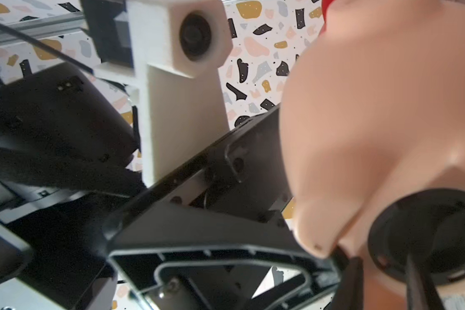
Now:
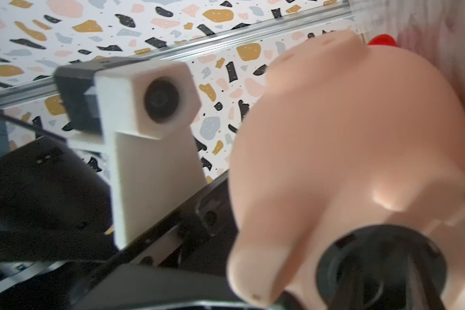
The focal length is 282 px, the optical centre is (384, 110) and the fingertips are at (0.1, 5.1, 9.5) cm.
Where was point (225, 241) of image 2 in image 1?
[250, 189]
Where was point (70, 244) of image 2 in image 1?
[99, 175]
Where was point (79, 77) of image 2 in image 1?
[110, 0]
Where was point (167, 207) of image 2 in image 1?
[192, 150]
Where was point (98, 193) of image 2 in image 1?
[118, 129]
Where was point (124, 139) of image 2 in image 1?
[156, 74]
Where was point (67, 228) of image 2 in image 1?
[92, 160]
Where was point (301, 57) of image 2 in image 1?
[370, 1]
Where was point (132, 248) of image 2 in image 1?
[160, 187]
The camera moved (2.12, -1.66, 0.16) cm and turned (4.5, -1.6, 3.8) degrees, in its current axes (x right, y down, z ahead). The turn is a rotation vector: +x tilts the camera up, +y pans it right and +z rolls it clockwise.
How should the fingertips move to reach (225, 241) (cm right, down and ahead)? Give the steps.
In image 1: (250, 189)
Lens distortion: small
Without the rotation = (250, 189) rotated by (-4.5, 1.6, -3.8) degrees = (262, 221)
Disparity in x = 262 - 225 = 37 px
Pixels from centre = 262 - 384 = -122 px
Depth = (focal length × move right - pixels from centre × move ahead) / disparity = (282 × 2.12 - (-122) × 0.16) / 37 = (597.84 - (-19.52)) / 37 = 617.36 / 37 = 16.7 cm
Right of the camera ≈ -9.4 cm
Down from the camera ≈ 7.2 cm
From the fingertips = (right, down, depth) - fingertips = (-9.4, 7.2, 16.7) - (0.1, 5.1, 9.5) = (-9.5, 2.1, 7.2) cm
Between the fingers? no
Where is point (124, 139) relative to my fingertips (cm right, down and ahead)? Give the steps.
In image 1: (156, 74)
Lens distortion: small
Without the rotation = (156, 74) rotated by (-4.5, 1.6, -3.8) degrees = (169, 111)
Disparity in x = 169 - 124 = 45 px
Pixels from centre = 169 - 384 = -215 px
Depth = (focal length × move right - pixels from centre × move ahead) / disparity = (282 × 2.12 - (-215) × 0.16) / 45 = (597.84 - (-34.4)) / 45 = 632.24 / 45 = 14.0 cm
Right of the camera = (x - centre x) × depth / focal length = (124 - 384) × 14.0 / 282 = -12.9 cm
Down from the camera = (y - centre y) × depth / focal length = (139 - 110) × 14.0 / 282 = 1.4 cm
From the fingertips = (right, down, depth) - fingertips = (-12.9, 1.4, 14.0) - (0.1, 5.1, 9.5) = (-13.0, -3.7, 4.5) cm
Between the fingers? no
